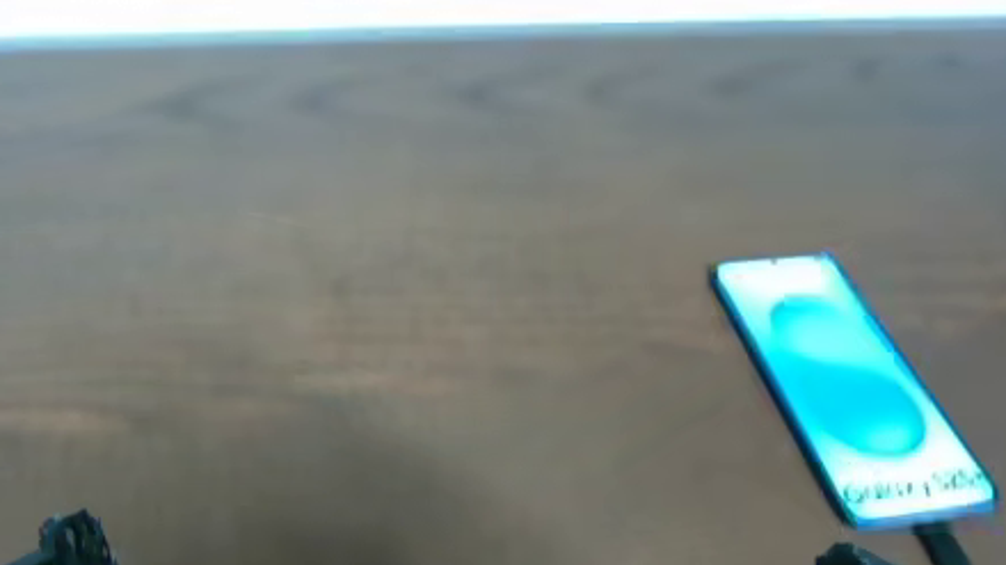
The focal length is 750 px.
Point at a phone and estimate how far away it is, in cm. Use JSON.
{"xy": [899, 472], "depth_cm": 32.5}
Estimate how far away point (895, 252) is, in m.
0.439
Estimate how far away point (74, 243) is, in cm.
38.8
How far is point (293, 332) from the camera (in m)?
0.359
